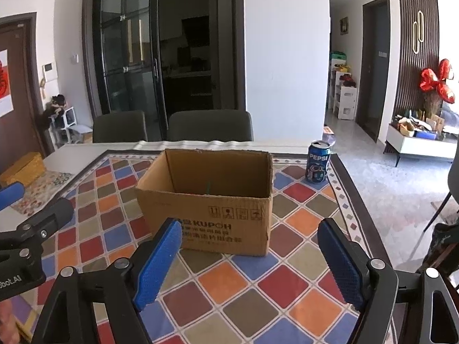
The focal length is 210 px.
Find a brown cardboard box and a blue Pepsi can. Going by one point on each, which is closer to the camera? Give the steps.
Brown cardboard box: pixel (199, 182), depth ≈ 47.7 cm
Blue Pepsi can: pixel (320, 150), depth ≈ 53.8 cm
Comparison: 47.7 < 53.8
Closer: brown cardboard box
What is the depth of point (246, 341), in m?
0.23
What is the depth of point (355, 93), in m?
3.21
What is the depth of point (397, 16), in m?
1.59
